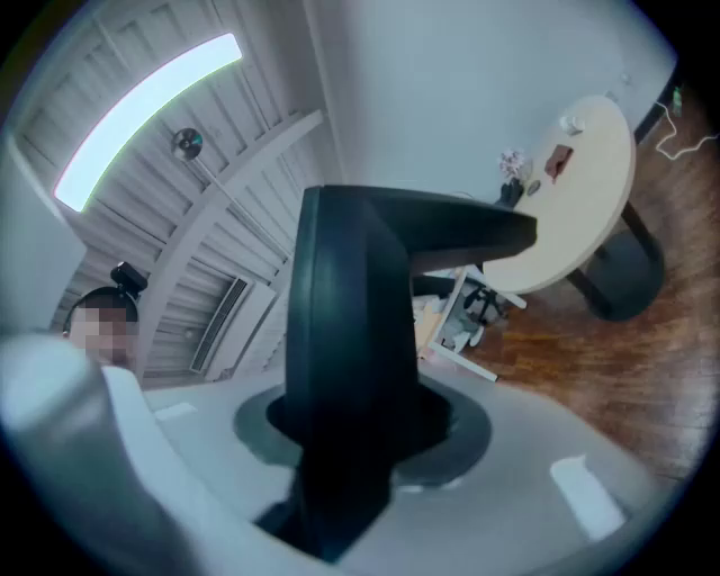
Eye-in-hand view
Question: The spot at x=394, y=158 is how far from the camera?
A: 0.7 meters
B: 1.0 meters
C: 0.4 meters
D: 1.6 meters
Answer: D

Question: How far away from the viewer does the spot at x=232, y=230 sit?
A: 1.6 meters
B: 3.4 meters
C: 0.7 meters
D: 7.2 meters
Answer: A

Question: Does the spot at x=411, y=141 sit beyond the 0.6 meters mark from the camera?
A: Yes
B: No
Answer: A

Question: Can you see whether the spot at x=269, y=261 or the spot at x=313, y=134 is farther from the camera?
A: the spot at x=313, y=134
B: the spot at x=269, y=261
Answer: B

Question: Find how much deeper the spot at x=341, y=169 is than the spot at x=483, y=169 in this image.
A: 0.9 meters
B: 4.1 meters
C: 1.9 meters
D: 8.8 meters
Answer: A

